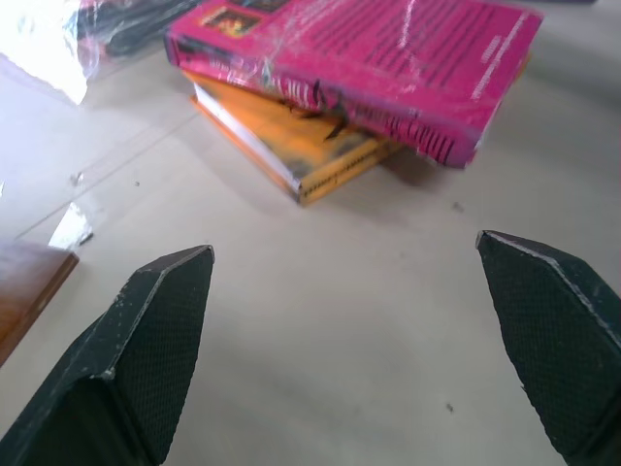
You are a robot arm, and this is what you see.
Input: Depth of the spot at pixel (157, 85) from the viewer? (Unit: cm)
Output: Roughly 27.3cm.
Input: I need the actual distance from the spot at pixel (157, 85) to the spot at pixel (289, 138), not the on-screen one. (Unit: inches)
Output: Close to 4.9in.
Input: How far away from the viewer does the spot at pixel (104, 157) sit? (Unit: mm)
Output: Depth: 228mm.
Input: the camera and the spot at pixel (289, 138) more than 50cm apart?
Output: Nope.
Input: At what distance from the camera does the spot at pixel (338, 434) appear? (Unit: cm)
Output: It's about 12.9cm away.
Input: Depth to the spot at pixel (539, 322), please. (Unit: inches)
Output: Roughly 3.0in.
